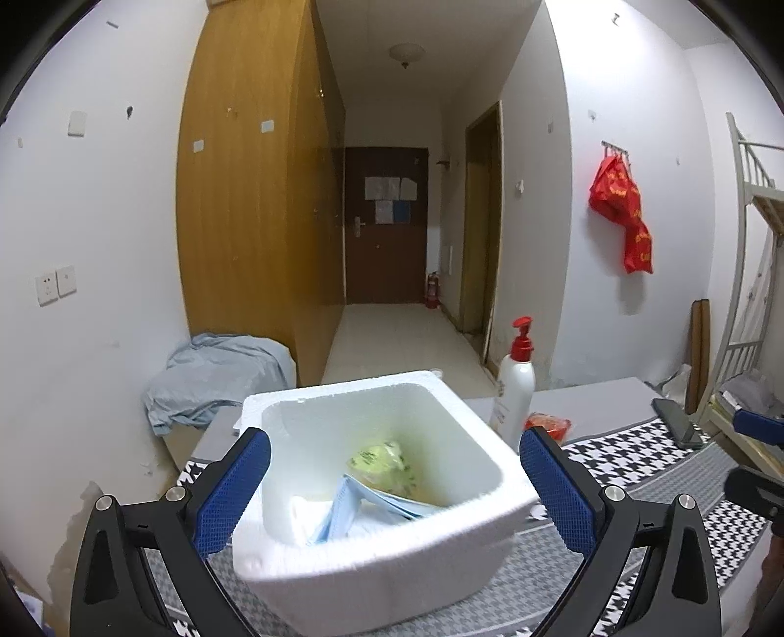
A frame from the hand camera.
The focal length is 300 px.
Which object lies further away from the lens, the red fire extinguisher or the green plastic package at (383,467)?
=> the red fire extinguisher
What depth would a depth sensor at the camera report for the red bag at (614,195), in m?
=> 0.966 m
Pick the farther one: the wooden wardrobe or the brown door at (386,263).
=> the brown door
